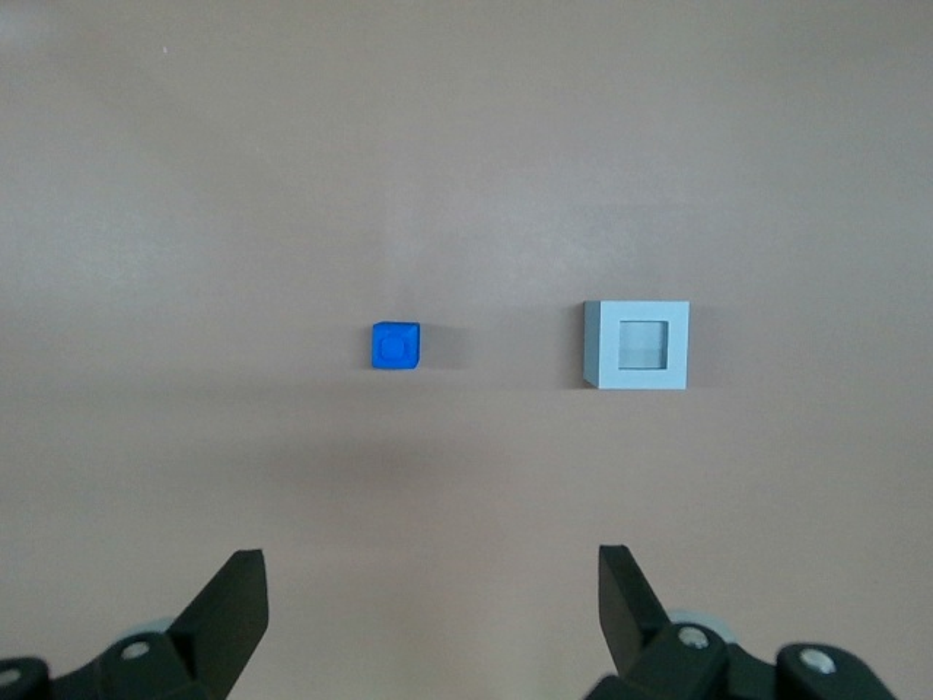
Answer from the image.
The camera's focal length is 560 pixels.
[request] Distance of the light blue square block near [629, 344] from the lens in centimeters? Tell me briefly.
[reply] Around 57.8 cm.
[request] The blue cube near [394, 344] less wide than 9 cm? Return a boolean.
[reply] True
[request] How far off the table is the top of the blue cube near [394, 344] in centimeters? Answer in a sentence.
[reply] It reaches 7.3 cm.
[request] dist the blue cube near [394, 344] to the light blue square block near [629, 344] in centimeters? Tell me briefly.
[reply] Around 24.1 cm.
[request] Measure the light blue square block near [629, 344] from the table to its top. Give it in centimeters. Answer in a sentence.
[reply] I'd say 8.0 cm.
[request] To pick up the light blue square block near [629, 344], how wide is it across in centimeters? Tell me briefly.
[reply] About 10.5 cm, judging by the image.
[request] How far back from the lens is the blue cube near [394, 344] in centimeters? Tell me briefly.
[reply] 57.6 cm, roughly.
